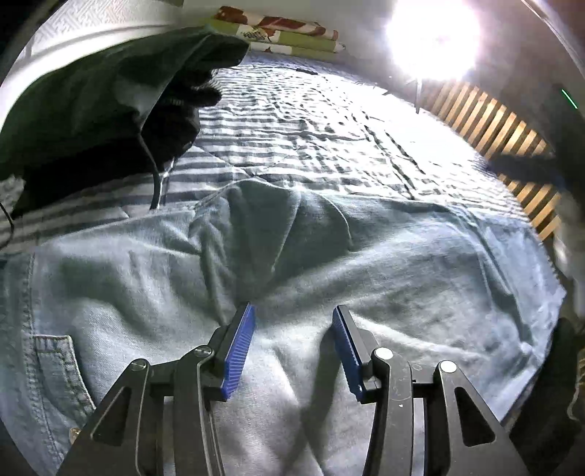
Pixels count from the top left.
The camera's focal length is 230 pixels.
deeper object, the large light-blue denim garment at x=384, y=264 vs the spot at pixel x=122, y=328	The large light-blue denim garment at x=384, y=264.
camera range to the spot at pixel x=265, y=436	3.1 inches.
more distant of the spot at pixel x=168, y=227 / the spot at pixel x=216, y=369	The spot at pixel x=168, y=227.
